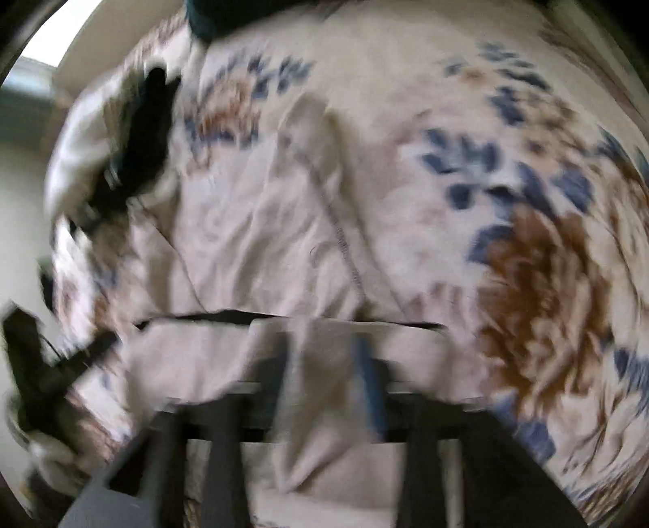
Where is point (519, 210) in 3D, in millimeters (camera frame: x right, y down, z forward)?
(141, -46, 135)

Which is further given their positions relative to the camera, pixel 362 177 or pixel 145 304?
pixel 145 304

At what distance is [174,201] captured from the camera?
24.9 centimetres

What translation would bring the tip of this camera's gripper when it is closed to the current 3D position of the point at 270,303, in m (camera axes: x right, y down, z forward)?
(-0.038, -0.017, 0.047)

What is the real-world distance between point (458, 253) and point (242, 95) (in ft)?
0.92

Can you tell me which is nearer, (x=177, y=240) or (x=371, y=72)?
(x=371, y=72)

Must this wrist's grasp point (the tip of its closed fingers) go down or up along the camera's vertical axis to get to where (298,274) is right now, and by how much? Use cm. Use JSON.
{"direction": "up", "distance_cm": 3.7}

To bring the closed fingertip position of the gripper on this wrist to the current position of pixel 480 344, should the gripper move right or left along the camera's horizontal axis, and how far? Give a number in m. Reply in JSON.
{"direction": "right", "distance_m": 0.104}

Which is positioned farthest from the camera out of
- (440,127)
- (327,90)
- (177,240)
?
(177,240)

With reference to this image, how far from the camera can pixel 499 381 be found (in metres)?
0.13

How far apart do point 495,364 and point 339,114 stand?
231 millimetres

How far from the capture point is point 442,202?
156mm

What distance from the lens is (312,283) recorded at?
0.16 meters

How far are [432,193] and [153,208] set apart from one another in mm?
285

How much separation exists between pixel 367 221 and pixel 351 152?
0.06 metres

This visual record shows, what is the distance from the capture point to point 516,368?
0.417 feet

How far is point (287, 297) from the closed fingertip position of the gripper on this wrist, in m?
0.05

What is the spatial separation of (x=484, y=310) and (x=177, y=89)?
518 mm

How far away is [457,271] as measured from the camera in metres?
0.15

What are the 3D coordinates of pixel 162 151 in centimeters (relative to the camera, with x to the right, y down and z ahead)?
(-23.4, -18.1, 27.9)

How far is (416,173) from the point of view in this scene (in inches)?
6.43

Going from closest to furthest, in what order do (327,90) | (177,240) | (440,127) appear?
(440,127) < (327,90) < (177,240)

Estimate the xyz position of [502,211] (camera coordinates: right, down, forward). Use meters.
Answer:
(0.127, -0.045, 0.140)

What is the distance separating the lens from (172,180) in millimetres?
250

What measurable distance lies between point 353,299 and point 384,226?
60 mm

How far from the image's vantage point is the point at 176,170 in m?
0.26
